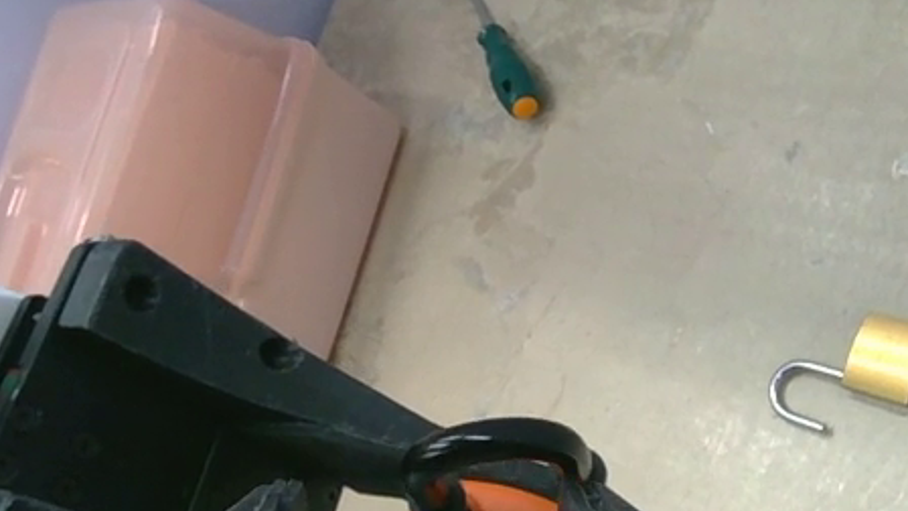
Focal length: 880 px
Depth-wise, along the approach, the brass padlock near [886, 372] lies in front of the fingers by 16.3 cm.
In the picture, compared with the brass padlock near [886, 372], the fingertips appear lower.
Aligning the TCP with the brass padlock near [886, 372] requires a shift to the right.
